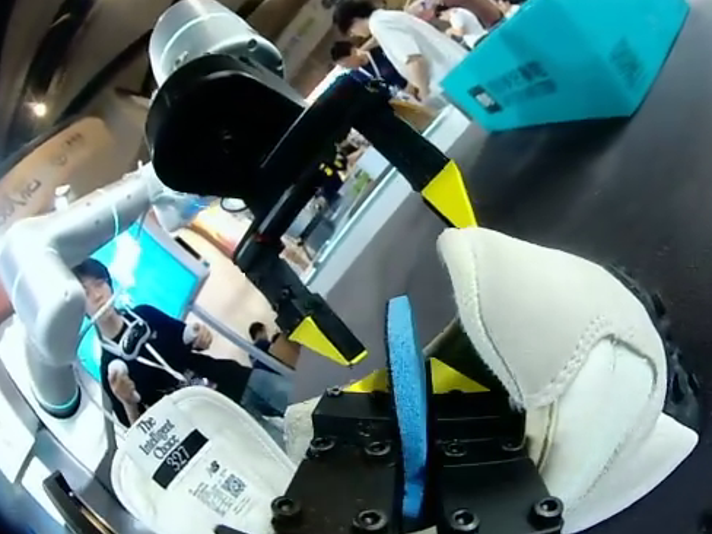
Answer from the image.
Input: Between point [483, 191] and point [591, 218], what's closest to the camera?
Options: point [483, 191] | point [591, 218]
Output: point [591, 218]
Input: In this picture, how far from the camera is point [418, 123]?
Options: 133 mm | 590 mm | 280 mm | 1246 mm
Output: 1246 mm
Input: What's the distance from my viewpoint to point [299, 299]?
Options: 327 mm | 168 mm
Output: 168 mm
Input: how far is it point [299, 299] to point [483, 191]
Options: 511 mm | 315 mm
Output: 315 mm
Input: depth from camera for point [339, 401]
Options: 61 mm | 85 mm | 43 mm
Output: 85 mm
Input: Point [207, 34] is how far from point [626, 171]?
Options: 340 mm | 723 mm
Output: 340 mm
Input: Can you measure point [591, 218] to point [418, 123]?
Options: 1235 mm | 496 mm | 315 mm | 783 mm
Output: 1235 mm
